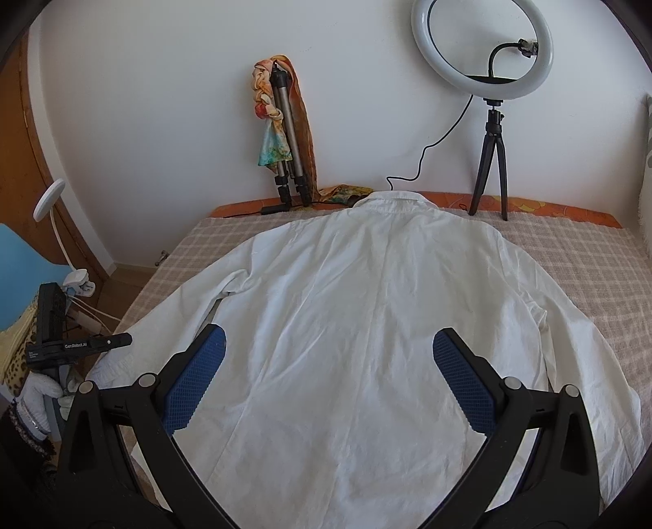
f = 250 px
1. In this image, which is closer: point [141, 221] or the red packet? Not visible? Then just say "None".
None
2. Where along the depth axis is the white long-sleeved shirt seen at [367, 309], counting from the camera? Roughly is fine. Not visible? Then just say "None".
It's about 301 millimetres away.
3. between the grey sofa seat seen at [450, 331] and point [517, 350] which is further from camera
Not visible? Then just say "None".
None
4. Point to a folded tripod. Not visible? Then just say "None".
[293, 134]
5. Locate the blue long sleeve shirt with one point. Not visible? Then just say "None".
None
